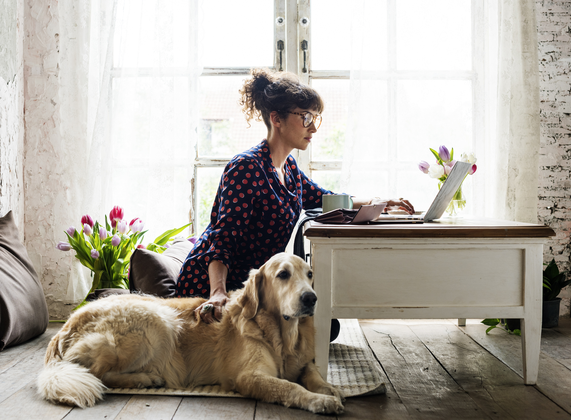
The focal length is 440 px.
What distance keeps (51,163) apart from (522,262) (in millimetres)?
2873

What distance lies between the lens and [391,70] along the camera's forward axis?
10.1 feet

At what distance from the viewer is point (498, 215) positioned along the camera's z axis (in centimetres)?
297

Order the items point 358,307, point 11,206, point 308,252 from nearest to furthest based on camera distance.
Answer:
point 358,307
point 308,252
point 11,206

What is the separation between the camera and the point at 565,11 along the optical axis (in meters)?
3.05

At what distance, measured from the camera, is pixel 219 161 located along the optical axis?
3232 mm

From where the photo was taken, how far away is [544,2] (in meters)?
3.05

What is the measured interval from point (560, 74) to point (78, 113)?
331 cm

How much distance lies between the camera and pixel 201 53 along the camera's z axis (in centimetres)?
305

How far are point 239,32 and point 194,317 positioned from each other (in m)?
2.28

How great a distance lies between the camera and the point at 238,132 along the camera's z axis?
3258mm

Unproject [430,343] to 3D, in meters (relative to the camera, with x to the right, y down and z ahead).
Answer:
(0.78, 0.72, 2.38)

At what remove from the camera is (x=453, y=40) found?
3.08m

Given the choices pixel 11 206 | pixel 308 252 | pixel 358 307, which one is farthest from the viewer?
pixel 11 206

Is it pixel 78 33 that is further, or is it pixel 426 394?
pixel 78 33

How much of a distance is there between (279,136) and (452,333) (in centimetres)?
155

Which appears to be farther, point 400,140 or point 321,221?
point 400,140

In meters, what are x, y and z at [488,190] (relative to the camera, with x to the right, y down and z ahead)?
(1.41, -0.13, 3.07)

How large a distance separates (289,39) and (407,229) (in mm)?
2111

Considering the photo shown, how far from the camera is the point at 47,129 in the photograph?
3016 millimetres

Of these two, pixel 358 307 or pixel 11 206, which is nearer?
pixel 358 307

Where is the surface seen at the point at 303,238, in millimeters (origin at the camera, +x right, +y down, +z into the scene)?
(85, 133, 2062)

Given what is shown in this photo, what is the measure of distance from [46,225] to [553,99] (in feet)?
11.8
